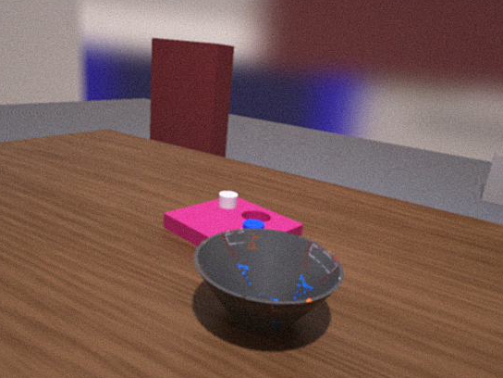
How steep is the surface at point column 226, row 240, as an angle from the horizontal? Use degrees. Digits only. 59
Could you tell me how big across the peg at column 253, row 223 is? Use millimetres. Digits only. 21
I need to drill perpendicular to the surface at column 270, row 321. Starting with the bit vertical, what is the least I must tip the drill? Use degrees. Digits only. 56
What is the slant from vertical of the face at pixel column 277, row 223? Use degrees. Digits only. 90
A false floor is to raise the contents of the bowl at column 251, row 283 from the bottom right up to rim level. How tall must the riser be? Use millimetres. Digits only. 43
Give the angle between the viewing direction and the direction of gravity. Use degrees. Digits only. 72
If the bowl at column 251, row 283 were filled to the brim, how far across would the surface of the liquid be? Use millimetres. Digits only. 100
